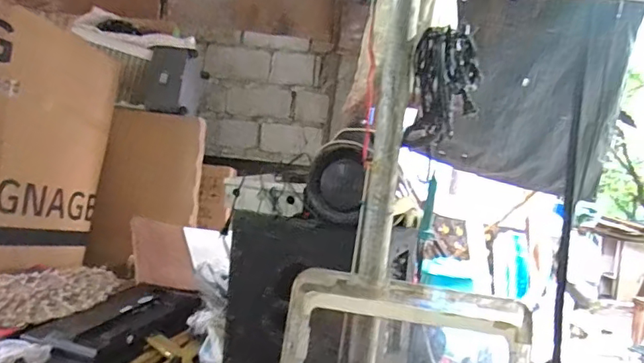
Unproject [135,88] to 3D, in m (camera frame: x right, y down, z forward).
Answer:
(-1.018, -0.507, 2.748)

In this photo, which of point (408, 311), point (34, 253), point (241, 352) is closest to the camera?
point (408, 311)

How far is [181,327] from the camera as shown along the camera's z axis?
149.1 centimetres

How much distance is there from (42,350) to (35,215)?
3.215 feet

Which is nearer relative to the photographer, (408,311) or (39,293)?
(408,311)

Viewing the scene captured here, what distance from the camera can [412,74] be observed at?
0.888 meters

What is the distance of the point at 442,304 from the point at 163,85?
7.271 feet

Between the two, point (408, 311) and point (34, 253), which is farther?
point (34, 253)

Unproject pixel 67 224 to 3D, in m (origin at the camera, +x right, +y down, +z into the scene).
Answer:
(-1.157, 0.194, 2.261)

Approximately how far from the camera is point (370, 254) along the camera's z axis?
88.4 centimetres

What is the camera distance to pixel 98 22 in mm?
2583

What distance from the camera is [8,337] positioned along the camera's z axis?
133.8 centimetres

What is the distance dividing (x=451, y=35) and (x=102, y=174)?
2.083 m

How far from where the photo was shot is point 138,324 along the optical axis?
139.4 cm

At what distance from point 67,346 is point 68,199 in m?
1.128

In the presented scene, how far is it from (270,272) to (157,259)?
0.691 meters

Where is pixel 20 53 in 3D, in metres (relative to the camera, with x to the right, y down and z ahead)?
(-1.209, -0.510, 2.007)

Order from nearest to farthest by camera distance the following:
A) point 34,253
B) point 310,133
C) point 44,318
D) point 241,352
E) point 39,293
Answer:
point 241,352 < point 44,318 < point 39,293 < point 34,253 < point 310,133

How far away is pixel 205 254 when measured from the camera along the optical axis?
1.851 meters

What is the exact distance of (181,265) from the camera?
175.2cm

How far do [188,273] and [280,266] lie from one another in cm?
66.6

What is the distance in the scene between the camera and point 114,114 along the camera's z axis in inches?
96.77

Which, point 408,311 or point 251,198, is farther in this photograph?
point 251,198
